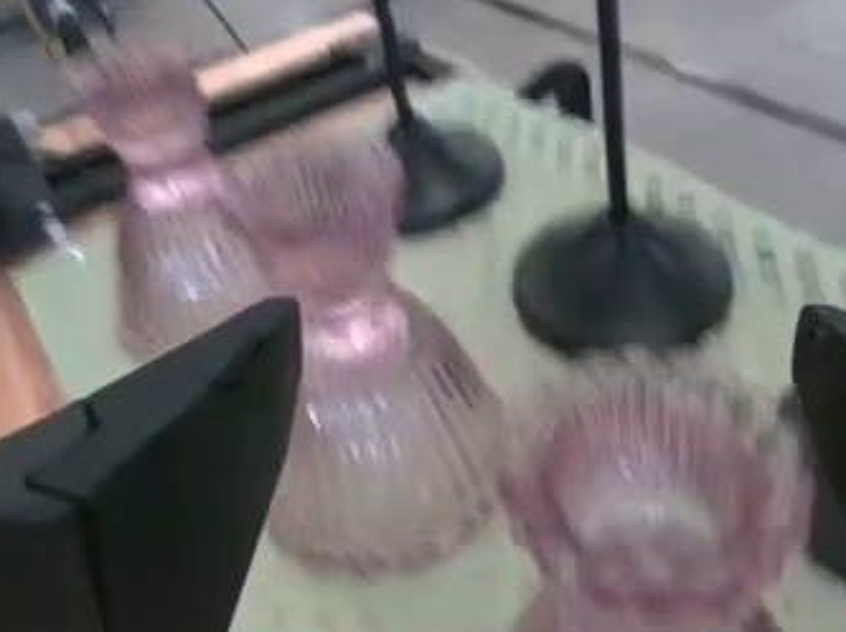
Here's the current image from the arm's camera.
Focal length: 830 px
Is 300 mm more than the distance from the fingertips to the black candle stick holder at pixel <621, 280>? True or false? true
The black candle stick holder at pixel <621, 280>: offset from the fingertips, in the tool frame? 32 mm right; 52 mm down; 123 mm forward
